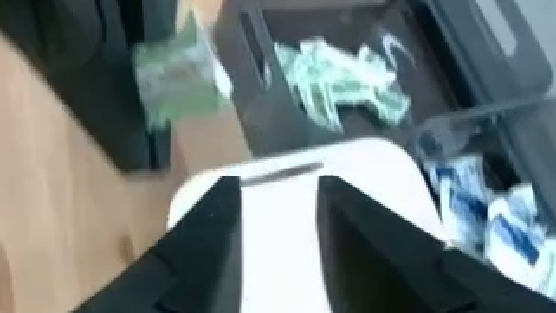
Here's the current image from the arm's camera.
**0.96 centimetres of clearance, enough for the held packet at (175, 82)?**
no

